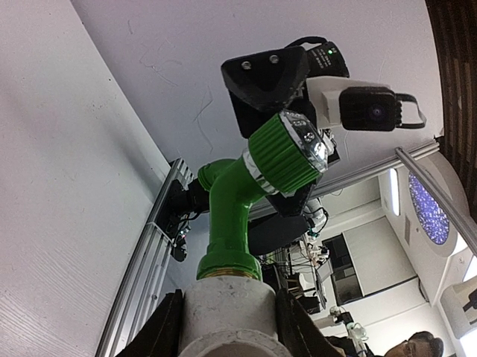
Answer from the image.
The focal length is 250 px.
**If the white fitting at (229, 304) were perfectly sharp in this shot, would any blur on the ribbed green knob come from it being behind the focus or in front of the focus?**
behind the focus

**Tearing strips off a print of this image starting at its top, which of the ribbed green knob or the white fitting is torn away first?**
the ribbed green knob

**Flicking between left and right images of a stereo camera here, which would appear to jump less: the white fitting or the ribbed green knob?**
the ribbed green knob

